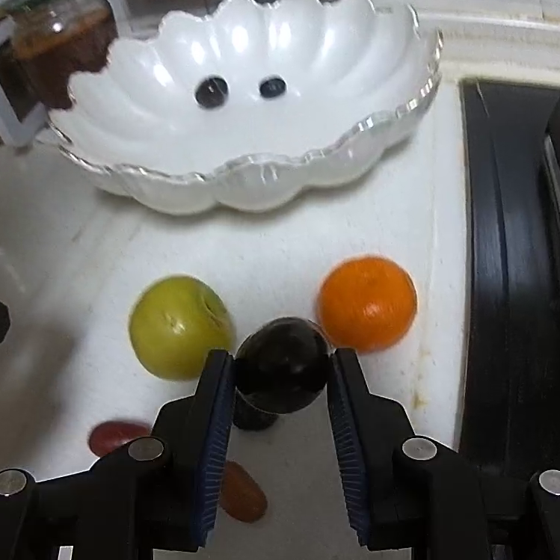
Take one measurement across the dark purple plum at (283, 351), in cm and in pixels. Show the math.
Real size ≈ 2.7 cm
Endpoints: (283, 318), (283, 414)
Size in the image = 414 − 318 = 96 px
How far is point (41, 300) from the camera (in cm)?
26.9
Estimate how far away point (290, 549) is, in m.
0.151
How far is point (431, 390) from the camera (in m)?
0.189
